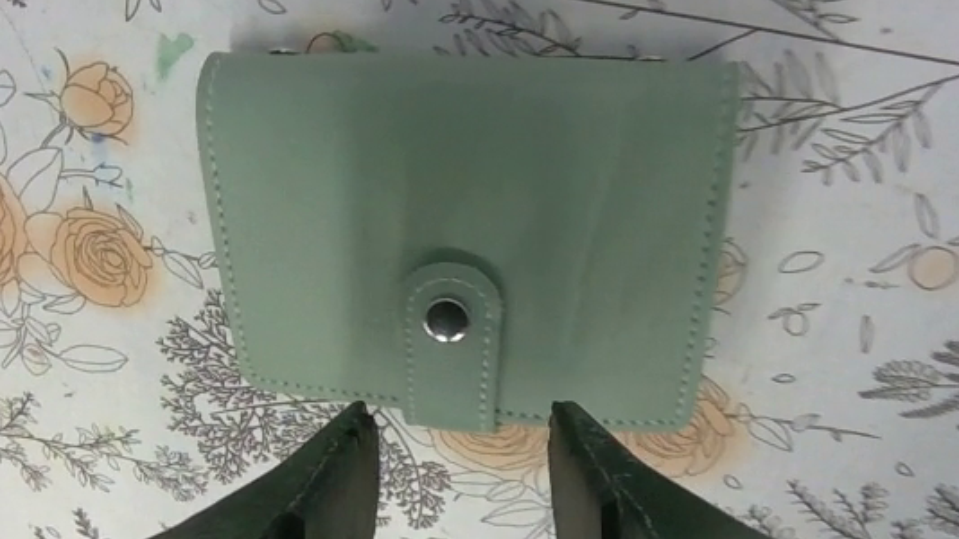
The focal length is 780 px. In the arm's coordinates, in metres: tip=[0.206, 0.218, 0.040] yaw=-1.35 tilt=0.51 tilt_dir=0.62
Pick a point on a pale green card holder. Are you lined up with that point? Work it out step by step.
Pale green card holder: at (494, 185)
Where the gripper would land: (482, 375)
Offset right in the image: about 0.002 m
Offset up in the image: about 0.042 m
Image right, in the arm's axes = (cos(yaw), sin(yaw)) = (cos(-1.35), sin(-1.35)) = (0.219, -0.976)
Image up, in the arm's axes = (-sin(yaw), cos(yaw)) = (0.976, 0.219)
Move = offset right * image right + offset up * image up = 0.002 * (0.219, -0.976) + 0.042 * (0.976, 0.219) = (0.041, 0.007) m
Goal = tip + move = (0.206, 0.218) + (0.041, 0.007) = (0.247, 0.225) m
Distance to move = sqrt(0.041^2 + 0.007^2) = 0.042 m
Lined up (within 0.02 m)? 0.042 >= 0.02, so no
